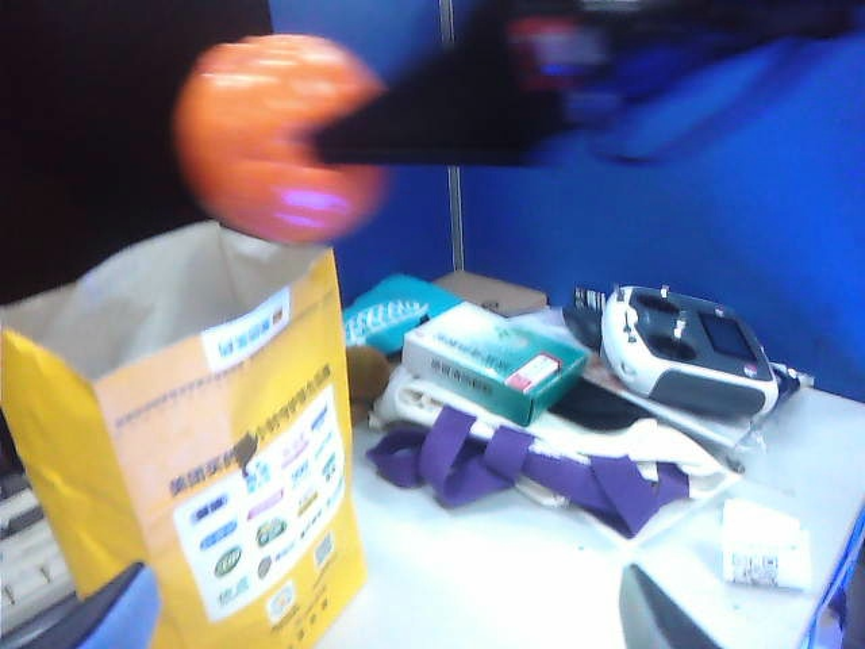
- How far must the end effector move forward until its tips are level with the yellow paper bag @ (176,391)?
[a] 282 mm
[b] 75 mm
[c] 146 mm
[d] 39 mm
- c
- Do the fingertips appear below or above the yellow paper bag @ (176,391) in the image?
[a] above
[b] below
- b
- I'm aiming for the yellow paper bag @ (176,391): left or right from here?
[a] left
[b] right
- a
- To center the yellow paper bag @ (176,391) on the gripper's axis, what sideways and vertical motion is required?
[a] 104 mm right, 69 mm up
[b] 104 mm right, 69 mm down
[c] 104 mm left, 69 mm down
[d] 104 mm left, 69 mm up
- c
